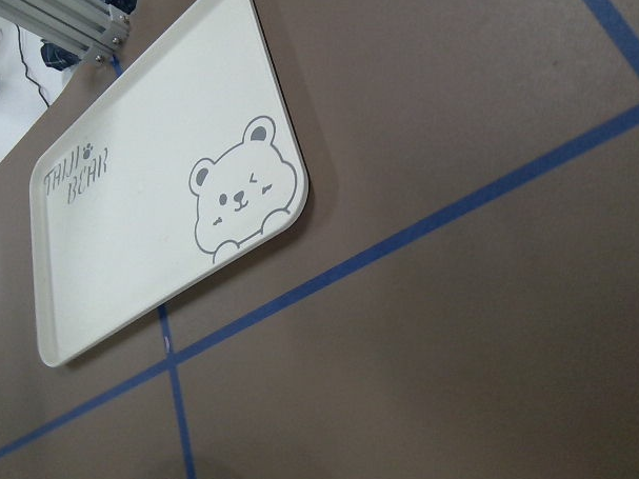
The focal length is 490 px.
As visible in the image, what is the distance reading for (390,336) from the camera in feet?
1.01

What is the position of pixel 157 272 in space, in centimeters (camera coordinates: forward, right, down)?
(44.8, -15.0, 3.0)

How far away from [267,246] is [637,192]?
242 mm

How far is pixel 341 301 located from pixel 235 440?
0.450 ft

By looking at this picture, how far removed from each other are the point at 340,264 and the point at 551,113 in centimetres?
15.9

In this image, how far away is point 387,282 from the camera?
31.4 centimetres

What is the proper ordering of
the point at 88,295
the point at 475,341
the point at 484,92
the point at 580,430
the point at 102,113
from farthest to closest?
1. the point at 102,113
2. the point at 88,295
3. the point at 484,92
4. the point at 475,341
5. the point at 580,430

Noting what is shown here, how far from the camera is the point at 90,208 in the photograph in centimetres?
53.6

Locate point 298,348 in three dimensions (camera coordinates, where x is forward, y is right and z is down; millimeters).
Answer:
(345, -15, 78)

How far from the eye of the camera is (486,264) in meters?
0.28

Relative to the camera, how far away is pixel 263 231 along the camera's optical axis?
0.38m

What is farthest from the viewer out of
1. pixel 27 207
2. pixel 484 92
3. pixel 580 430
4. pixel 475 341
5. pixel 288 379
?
pixel 27 207

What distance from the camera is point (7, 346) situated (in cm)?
59.7

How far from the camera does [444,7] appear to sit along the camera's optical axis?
1.069 ft

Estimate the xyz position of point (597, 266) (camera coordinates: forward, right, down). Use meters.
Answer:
(0.248, 0.141, 0.014)

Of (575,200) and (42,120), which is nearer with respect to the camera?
(575,200)

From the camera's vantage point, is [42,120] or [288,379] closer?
[288,379]

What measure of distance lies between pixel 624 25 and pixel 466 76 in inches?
3.37

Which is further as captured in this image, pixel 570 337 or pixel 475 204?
pixel 475 204

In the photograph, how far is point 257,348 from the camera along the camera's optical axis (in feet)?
1.20

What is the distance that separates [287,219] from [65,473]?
362 millimetres

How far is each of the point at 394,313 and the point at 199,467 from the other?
0.21 m

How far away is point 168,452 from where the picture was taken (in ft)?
1.32
